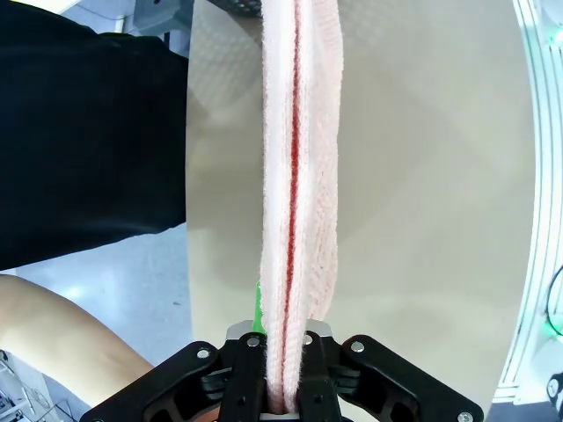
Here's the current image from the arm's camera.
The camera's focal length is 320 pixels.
Where along the depth axis is the surface at (462,219), counting from the camera? Measure in centimeters.
The depth is 42.9 centimetres.
Which lies at the greater depth: the surface at (508,192) or the surface at (546,318)?
The surface at (546,318) is further.
Range to the surface at (119,167)? Measure in centimeters.
Maybe 45.8 centimetres.
i need the depth for the surface at (361,246)
Measure in centimeters.
Close to 48.1 centimetres.
What is the distance between the camera and the surface at (17,131)? Measure in centimeters.
28.7 centimetres or so.
Give me the depth of the surface at (153,52). Measure in centimeters.
It's roughly 51.7 centimetres from the lens.
